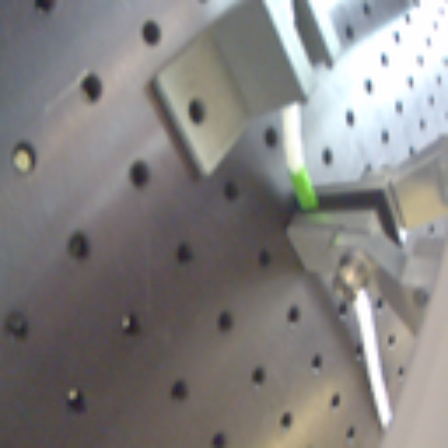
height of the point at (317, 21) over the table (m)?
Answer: About 0.028 metres.
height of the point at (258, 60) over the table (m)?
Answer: About 0.016 metres.
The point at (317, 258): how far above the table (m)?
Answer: About 0.016 metres.
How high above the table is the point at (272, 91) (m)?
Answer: About 0.016 metres.
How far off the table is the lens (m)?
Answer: About 0.104 metres.
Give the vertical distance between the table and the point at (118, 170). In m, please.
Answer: About 0.000 metres.
